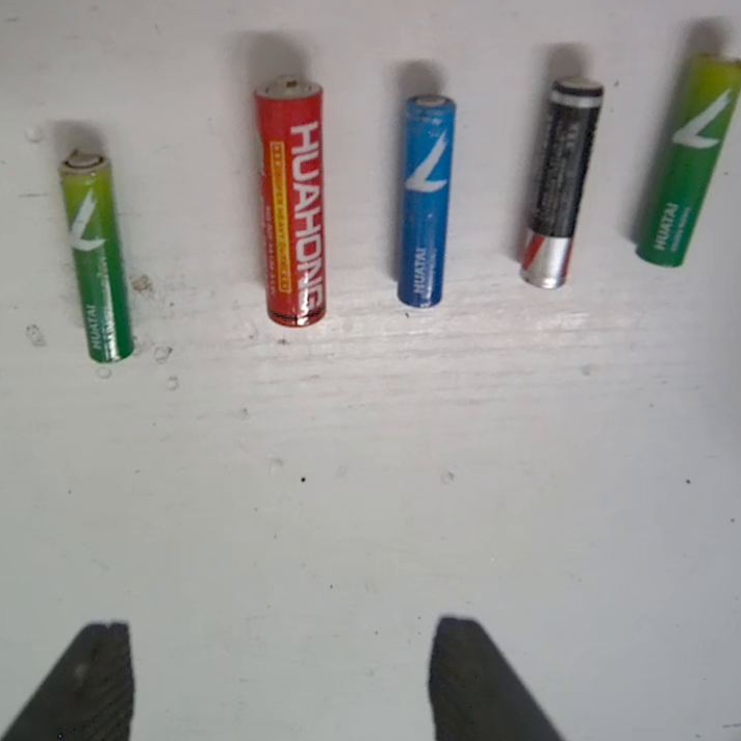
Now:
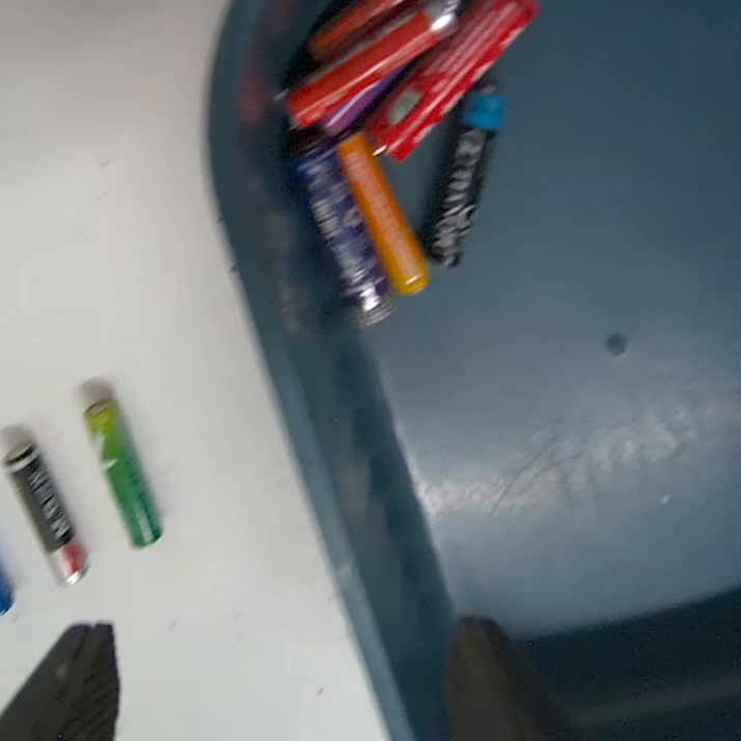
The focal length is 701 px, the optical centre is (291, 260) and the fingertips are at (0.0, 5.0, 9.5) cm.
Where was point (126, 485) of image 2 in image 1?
[693, 179]
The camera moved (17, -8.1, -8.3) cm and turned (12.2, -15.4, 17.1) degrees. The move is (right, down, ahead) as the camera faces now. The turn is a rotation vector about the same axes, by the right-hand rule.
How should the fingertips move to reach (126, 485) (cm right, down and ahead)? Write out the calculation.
In image 1: (693, 179)
Lens distortion: small
Without the rotation = (693, 179) rotated by (-12.2, 15.4, -17.1) degrees = (950, 157)
Shift in x = 950 - 126 = 824 px
Pixels from centre = 950 - 291 = 659 px
Depth = (focal length * move right - pixels from centre * move ahead) / shift = (701 * 17 - 659 * (-8.3)) / 824 = (11917 - (-5469.7)) / 824 = 17386.7 / 824 = 21.1 cm
Right of the camera ≈ -5.0 cm
Down from the camera ≈ 6.4 cm
From the fingertips = (right, down, depth) - fingertips = (-5.0, 6.4, 21.1) - (0.0, 5.0, 9.5) = (-5.0, 1.4, 11.6) cm
Between the fingers? no
